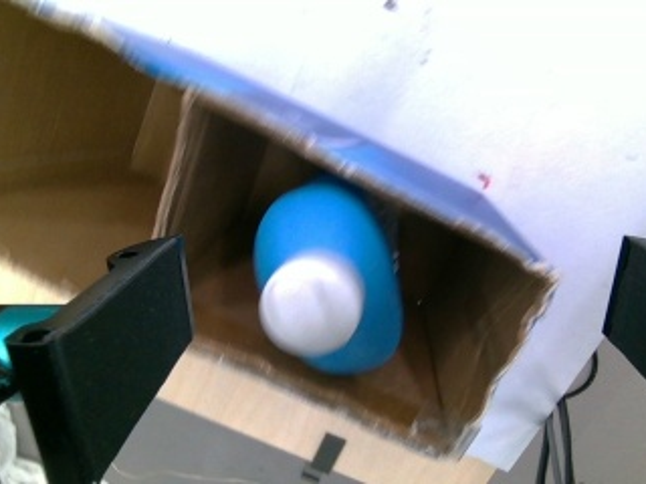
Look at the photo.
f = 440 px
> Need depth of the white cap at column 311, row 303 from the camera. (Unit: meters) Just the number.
0.133
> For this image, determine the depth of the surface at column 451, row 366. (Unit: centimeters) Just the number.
22.5
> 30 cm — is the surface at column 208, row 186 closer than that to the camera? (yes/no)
Yes.
